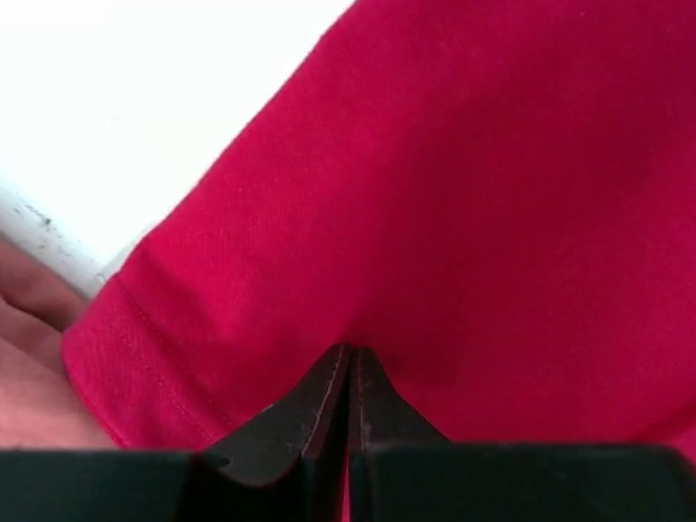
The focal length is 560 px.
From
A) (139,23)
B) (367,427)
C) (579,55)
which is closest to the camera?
(367,427)

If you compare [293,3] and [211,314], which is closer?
[293,3]

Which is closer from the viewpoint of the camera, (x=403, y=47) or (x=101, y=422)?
(x=403, y=47)

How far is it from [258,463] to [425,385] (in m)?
0.08

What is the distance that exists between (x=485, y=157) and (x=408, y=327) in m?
0.04

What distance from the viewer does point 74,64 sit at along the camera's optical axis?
14.0 centimetres

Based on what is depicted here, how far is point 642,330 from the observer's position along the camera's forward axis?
0.408 feet

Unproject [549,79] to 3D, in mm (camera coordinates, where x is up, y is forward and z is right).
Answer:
(37, 114, 42)

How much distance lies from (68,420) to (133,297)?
1.34 inches

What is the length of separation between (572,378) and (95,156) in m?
0.13

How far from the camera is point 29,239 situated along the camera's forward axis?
16.4 centimetres

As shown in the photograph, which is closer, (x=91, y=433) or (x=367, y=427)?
(x=367, y=427)

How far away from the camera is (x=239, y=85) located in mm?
132

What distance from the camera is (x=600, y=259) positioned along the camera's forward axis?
12.3cm

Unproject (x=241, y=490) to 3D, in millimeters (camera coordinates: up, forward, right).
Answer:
(-16, 39, -8)

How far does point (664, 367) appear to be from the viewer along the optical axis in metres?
0.12

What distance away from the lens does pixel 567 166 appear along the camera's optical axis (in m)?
0.12

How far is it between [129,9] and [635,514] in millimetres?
141

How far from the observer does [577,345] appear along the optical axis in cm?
12.9

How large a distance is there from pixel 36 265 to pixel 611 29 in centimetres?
16.0

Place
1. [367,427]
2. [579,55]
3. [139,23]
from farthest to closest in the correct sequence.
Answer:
[139,23] > [579,55] > [367,427]

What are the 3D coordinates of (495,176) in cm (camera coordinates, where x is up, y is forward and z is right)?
(1.9, 12.2, 3.3)

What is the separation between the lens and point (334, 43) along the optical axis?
12.1cm
